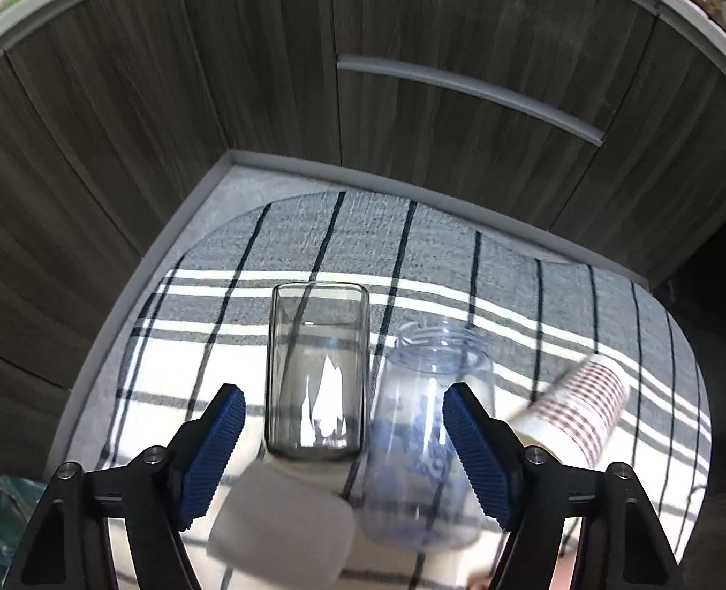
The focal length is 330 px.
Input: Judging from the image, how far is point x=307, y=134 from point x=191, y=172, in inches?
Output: 13.4 inches
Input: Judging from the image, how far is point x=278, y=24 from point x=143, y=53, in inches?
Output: 11.9 inches
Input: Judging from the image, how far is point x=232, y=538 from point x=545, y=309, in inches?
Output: 10.5 inches
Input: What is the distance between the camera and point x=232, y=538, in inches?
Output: 4.5 inches
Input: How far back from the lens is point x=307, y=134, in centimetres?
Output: 78.7 centimetres
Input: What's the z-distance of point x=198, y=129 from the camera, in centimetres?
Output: 74.2 centimetres
